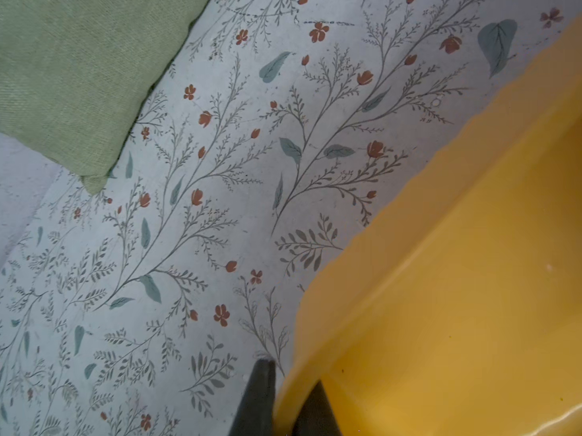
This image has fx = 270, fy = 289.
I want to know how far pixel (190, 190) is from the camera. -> 265 mm.
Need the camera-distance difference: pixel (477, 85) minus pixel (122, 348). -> -109 mm.
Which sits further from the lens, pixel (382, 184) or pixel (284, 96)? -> Pixel (284, 96).
